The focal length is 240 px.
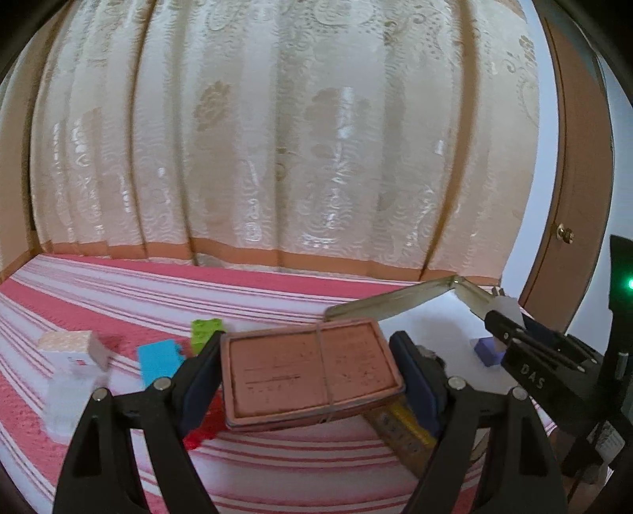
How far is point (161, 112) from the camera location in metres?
0.24

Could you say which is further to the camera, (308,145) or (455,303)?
(455,303)

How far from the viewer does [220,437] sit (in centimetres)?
14.5

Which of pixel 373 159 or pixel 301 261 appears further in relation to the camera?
pixel 301 261

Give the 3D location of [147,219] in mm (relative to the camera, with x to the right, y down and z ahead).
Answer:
(-264, -83, 327)

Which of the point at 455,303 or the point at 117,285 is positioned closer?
the point at 117,285

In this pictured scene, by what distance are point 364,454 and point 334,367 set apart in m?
0.12

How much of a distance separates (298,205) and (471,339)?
0.33m

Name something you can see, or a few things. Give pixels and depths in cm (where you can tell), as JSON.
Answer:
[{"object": "cyan flat block", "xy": [160, 361], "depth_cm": 16.5}, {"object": "white-and-pink carton", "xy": [75, 347]}, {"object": "cream patterned curtain", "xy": [277, 138], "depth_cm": 31.2}, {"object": "pink-and-white striped bed cover", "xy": [277, 466], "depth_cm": 13.2}]

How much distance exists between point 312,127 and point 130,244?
365 mm

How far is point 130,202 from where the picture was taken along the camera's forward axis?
1.022 ft

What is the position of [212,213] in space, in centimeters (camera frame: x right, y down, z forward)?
(-15.6, -9.2, 36.1)

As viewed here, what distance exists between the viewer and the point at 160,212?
323 mm

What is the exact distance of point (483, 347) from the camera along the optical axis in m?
0.24

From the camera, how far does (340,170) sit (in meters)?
0.33

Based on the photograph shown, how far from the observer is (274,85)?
25.6 centimetres

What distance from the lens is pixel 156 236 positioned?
1.132 feet
